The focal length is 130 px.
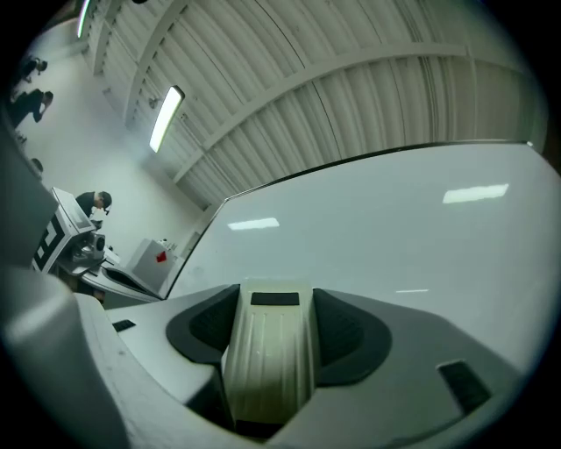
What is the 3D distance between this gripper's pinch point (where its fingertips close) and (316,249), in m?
0.102

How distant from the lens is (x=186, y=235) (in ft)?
7.761

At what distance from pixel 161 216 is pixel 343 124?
310.0cm

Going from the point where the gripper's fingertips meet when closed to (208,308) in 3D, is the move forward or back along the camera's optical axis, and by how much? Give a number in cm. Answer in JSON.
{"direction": "back", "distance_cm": 4.7}

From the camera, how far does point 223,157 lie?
1.765 meters

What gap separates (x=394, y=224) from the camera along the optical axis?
14.3 cm

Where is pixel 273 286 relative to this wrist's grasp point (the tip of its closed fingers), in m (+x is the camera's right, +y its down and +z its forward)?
(0.003, -0.008, -0.017)

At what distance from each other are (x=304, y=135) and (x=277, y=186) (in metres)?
1.244

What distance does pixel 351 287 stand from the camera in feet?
0.424

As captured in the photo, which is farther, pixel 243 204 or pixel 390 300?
pixel 243 204

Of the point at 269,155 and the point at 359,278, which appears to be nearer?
the point at 359,278

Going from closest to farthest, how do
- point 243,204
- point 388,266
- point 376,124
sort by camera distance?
point 388,266, point 243,204, point 376,124

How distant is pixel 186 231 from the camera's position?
2384 mm

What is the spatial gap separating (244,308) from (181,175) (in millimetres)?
2842

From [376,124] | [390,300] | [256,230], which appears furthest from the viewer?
[376,124]

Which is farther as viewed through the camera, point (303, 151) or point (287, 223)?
point (303, 151)

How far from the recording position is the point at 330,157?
4.462ft

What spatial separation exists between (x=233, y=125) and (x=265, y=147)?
1.489ft

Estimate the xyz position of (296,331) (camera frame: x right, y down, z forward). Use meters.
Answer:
(0.012, 0.067, 0.069)

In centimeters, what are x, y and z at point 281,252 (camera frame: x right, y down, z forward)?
(0.6, 4.8, 21.6)

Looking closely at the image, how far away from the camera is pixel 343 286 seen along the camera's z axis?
13.4 centimetres

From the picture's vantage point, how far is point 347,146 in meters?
1.194

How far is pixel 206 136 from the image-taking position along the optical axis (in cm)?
152.0

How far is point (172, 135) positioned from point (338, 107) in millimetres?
2428

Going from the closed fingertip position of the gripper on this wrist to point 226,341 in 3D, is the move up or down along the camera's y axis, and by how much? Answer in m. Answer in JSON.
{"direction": "down", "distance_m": 0.027}

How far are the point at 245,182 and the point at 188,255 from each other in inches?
72.28

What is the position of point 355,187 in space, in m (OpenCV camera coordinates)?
(0.145, -0.068, 0.222)
